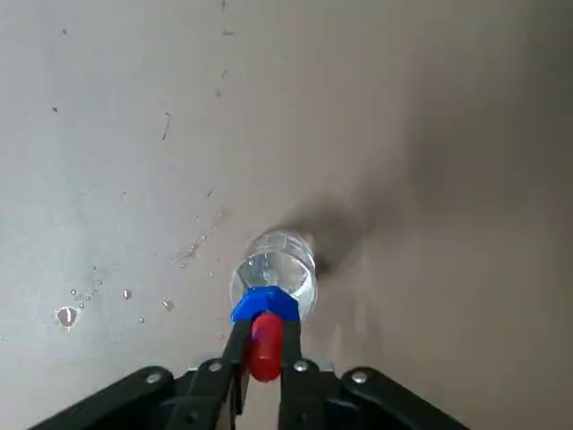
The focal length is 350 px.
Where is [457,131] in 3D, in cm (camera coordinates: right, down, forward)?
(12.5, -6.3, 25.4)

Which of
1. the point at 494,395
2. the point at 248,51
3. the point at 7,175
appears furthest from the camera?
the point at 494,395

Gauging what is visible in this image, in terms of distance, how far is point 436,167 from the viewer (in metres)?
0.259

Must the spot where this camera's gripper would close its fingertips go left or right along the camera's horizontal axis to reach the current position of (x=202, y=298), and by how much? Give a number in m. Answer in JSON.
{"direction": "left", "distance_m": 0.061}

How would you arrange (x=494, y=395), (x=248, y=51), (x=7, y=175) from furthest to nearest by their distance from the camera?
(x=494, y=395) > (x=7, y=175) > (x=248, y=51)

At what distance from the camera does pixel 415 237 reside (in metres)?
0.270

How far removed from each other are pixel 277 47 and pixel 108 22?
4.83 inches

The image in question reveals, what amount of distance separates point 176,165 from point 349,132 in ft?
0.435

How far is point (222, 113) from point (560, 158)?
254 millimetres

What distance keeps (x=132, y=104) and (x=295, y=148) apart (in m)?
0.126

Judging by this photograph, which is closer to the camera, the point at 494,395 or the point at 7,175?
the point at 7,175

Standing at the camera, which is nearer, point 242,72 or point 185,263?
point 242,72

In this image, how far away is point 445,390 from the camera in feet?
0.963

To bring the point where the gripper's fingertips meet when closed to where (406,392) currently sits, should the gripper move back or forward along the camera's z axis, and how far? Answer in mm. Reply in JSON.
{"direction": "back", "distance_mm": 61}

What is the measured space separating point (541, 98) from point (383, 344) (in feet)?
0.726

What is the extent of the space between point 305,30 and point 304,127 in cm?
6.7

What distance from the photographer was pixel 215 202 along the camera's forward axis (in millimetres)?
268

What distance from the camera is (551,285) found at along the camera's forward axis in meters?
0.275

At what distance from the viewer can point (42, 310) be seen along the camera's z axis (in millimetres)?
288

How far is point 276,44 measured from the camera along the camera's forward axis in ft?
0.809

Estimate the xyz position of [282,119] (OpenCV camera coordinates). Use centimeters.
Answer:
(-0.4, -7.2, 25.6)

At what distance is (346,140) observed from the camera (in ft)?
0.845

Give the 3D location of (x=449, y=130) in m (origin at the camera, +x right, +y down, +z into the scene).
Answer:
(0.120, -0.064, 0.255)

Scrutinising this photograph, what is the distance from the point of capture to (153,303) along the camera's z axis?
0.285m

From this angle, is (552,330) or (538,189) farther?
(552,330)

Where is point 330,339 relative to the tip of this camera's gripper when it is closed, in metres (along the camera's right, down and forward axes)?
(0.044, 0.048, 0.132)

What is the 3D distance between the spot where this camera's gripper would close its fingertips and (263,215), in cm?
12.7
